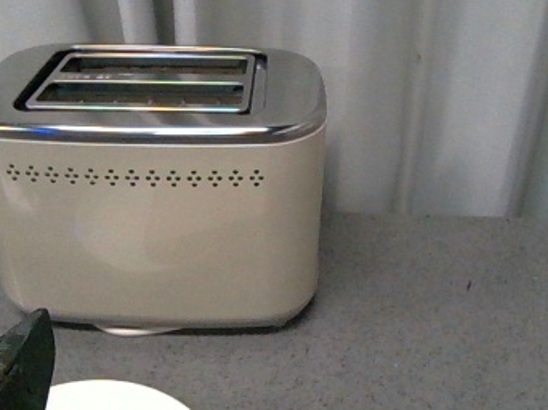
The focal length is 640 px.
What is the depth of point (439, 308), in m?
0.520
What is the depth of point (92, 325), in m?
0.506
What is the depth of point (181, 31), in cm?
58.3
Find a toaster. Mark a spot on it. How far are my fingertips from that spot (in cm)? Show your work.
Where the fingertips would meet: pixel (300, 327), depth ≈ 10.0 cm
Toaster: pixel (148, 175), depth ≈ 41.2 cm
Ahead = object depth - fingertip depth = 41.2 - 10.0 = 31.2 cm
Right of the fingertips ≈ -7.4 cm
Down from the fingertips ≈ -2.8 cm
Distance = sqrt(ahead^2 + right^2 + down^2) = sqrt(31.2^2 + (-7.4)^2 + (-2.8)^2) = 32.2 cm
